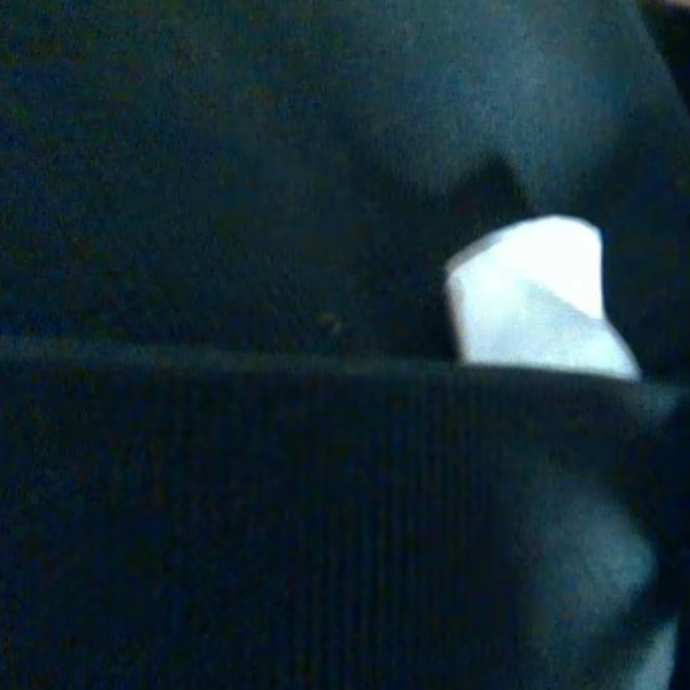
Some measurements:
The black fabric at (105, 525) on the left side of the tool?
Yes
